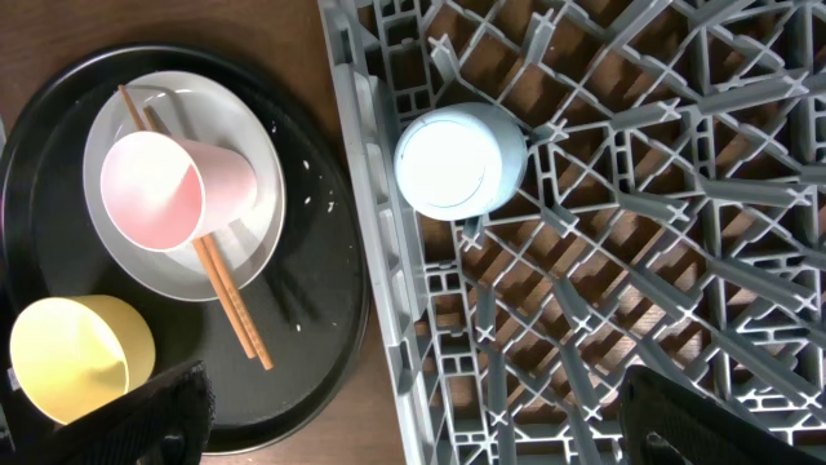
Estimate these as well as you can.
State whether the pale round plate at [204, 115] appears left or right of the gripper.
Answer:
Left.
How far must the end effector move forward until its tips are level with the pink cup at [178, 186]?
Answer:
21.8 cm.
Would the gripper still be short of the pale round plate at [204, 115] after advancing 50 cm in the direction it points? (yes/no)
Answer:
No.
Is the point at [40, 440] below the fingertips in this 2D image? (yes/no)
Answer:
Yes.
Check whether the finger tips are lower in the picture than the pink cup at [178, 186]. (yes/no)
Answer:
Yes.
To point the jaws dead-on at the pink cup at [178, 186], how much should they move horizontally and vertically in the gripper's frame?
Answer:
17.0 cm left, then 2.6 cm down.
